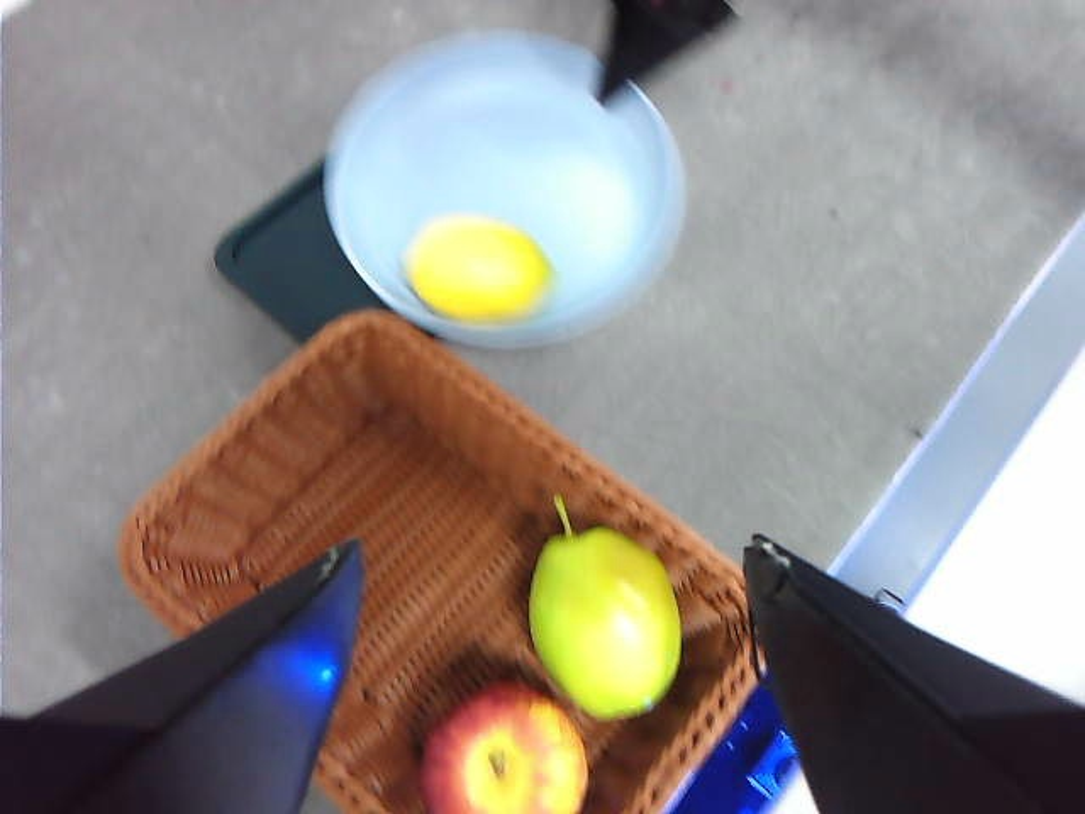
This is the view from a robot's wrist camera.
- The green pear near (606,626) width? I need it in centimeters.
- 7.8 centimeters.
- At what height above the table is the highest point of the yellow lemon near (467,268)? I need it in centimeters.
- 6.0 centimeters.
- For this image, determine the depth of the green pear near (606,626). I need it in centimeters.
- 35.2 centimeters.
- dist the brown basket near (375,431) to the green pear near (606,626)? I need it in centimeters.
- 20.2 centimeters.
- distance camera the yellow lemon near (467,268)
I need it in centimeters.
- 45.7 centimeters.
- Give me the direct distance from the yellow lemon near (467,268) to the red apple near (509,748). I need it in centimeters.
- 26.2 centimeters.
